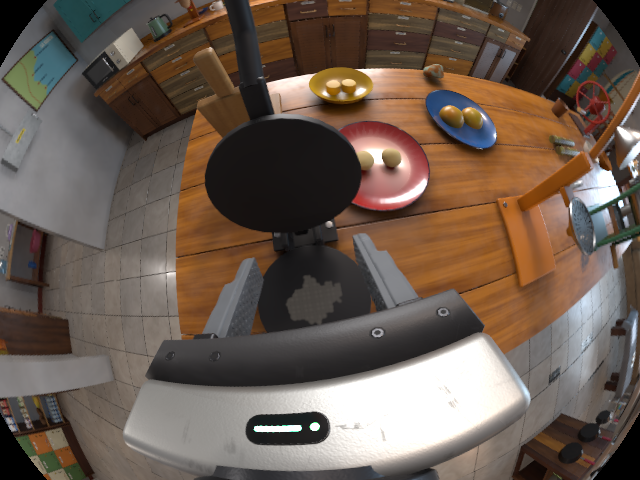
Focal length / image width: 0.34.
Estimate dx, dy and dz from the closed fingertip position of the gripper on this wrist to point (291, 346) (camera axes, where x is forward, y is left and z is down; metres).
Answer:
(-0.094, -0.002, 0.018)

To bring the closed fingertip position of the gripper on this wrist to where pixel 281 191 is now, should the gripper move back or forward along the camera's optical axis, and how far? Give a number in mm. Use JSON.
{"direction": "forward", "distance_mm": 98}

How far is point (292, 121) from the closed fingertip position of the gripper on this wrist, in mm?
121

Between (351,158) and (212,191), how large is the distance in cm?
16.1

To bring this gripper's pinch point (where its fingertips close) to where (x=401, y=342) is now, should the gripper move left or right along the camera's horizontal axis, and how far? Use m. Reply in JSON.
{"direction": "right", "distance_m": 0.031}

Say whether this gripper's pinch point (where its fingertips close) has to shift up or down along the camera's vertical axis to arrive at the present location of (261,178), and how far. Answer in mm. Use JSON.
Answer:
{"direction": "up", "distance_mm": 80}

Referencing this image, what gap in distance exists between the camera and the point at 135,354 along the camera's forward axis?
1163 millimetres

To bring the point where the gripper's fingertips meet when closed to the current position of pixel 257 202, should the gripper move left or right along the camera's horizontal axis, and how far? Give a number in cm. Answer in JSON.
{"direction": "left", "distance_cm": 6.7}

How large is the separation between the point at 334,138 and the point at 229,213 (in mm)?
163

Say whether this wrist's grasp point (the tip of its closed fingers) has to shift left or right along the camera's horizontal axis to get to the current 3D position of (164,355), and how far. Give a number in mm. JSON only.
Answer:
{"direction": "left", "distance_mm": 47}

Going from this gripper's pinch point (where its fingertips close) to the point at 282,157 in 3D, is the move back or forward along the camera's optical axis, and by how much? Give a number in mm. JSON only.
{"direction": "forward", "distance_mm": 56}

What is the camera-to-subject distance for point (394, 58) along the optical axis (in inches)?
55.33

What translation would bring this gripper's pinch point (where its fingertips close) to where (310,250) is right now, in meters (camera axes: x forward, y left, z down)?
(0.215, 0.006, 0.004)

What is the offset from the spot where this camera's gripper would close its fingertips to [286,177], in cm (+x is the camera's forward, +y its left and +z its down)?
(8.0, 2.7, -8.2)

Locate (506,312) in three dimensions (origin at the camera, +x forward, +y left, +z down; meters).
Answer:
(0.329, -0.398, 0.155)

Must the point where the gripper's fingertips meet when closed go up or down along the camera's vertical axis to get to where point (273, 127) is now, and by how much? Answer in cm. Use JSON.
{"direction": "up", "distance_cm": 11.4}

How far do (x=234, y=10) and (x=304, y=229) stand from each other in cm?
29.1

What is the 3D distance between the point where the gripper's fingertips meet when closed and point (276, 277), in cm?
22.2

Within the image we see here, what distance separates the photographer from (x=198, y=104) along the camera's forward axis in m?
0.262

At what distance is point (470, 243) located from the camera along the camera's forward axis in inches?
14.77
